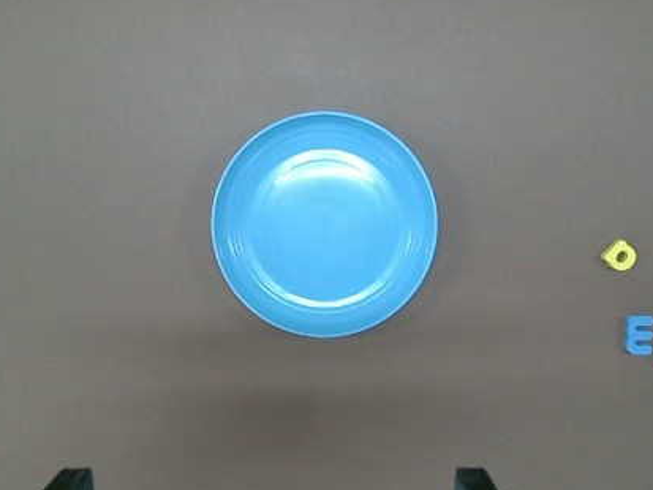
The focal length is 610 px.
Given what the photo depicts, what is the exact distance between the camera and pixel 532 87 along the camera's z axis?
0.555 meters

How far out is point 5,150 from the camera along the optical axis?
551 mm

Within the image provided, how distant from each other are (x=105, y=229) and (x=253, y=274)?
0.471 ft

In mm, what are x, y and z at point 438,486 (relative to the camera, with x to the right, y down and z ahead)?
(107, 230, 582)

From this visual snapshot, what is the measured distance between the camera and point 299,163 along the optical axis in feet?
1.805

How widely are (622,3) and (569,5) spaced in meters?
0.047

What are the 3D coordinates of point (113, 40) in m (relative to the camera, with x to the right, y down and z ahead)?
(-0.191, -0.183, 0.545)

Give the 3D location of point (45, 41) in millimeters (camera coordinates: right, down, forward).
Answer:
(-253, -182, 544)

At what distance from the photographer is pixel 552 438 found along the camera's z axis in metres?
0.581

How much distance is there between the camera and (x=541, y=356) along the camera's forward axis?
0.575 meters

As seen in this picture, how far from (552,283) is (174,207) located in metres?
0.355

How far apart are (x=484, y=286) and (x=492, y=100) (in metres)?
0.170

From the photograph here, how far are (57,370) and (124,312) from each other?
0.085 meters

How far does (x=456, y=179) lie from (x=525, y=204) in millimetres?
68

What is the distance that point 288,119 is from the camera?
53.1 centimetres

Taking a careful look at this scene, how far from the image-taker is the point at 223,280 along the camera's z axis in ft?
1.850

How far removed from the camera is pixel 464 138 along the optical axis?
558mm

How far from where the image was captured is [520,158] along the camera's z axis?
56.0 centimetres
